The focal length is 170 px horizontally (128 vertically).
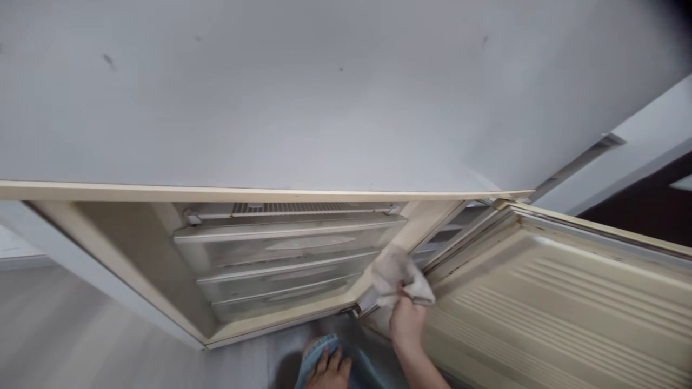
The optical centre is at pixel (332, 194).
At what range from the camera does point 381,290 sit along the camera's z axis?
360 mm

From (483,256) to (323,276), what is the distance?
358 millimetres

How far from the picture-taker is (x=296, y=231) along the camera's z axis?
26.9 centimetres

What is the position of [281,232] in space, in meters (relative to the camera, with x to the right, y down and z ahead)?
(-0.079, 0.077, 0.259)

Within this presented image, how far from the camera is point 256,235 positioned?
0.244 meters

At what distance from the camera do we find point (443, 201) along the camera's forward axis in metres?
0.303

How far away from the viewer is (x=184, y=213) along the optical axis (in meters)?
0.230

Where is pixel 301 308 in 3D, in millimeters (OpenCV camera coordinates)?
(-102, 501, 558)

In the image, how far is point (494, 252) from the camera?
0.837 ft

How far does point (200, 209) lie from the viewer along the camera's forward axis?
25.5 centimetres

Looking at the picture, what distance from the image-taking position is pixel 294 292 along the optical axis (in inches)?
17.82

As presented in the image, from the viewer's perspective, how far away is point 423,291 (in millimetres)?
282

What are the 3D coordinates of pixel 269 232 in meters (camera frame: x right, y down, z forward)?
(-0.094, 0.075, 0.253)
